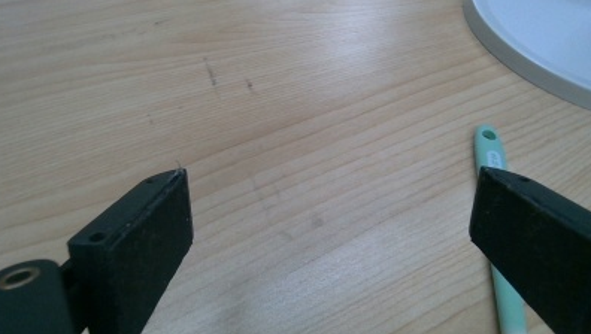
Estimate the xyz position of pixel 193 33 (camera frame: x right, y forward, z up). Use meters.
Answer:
(-0.075, 0.237, 0.098)

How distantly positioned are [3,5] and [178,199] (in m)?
0.293

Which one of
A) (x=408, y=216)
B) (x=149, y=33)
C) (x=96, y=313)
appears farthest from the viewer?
(x=149, y=33)

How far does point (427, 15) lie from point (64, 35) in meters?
0.275

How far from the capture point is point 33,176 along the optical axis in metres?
0.170

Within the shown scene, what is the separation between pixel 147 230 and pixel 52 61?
21.7 centimetres

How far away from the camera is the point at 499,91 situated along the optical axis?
208mm

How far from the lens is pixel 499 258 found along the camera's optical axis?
8.4 centimetres

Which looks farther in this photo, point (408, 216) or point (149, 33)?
point (149, 33)

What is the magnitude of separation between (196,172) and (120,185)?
3.9 cm

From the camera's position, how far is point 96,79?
8.29 inches

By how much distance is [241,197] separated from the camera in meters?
0.165

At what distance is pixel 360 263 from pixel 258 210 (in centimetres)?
5.4

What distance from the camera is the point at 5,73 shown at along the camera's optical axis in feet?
0.697

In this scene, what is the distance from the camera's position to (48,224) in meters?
0.156

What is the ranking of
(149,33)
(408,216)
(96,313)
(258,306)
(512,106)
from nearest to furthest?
(96,313)
(258,306)
(408,216)
(512,106)
(149,33)

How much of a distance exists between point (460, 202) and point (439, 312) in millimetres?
57

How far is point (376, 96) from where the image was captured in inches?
8.05

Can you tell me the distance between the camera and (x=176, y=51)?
0.226 metres

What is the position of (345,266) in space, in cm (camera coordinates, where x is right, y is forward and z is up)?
(2.3, 14.7, -4.5)

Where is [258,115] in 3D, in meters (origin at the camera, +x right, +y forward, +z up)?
(-0.022, 0.194, 0.031)

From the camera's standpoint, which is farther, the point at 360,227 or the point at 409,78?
the point at 409,78

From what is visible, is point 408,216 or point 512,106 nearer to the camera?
point 408,216
